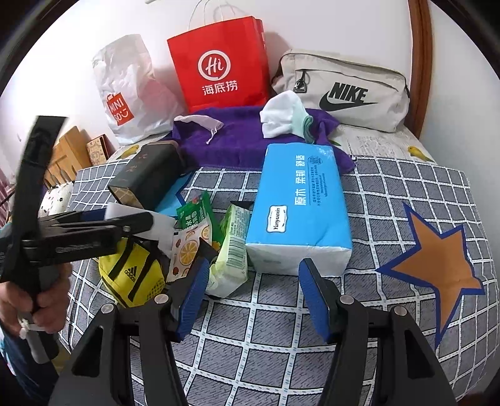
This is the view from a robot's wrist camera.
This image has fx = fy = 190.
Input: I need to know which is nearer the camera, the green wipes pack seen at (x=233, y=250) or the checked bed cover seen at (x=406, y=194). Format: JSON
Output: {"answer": "green wipes pack"}
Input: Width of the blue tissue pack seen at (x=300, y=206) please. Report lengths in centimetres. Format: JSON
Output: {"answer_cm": 8}
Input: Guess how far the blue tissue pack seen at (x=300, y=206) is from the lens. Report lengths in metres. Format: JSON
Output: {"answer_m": 0.16}
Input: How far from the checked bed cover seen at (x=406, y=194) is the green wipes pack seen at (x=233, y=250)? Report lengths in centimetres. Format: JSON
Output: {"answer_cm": 27}
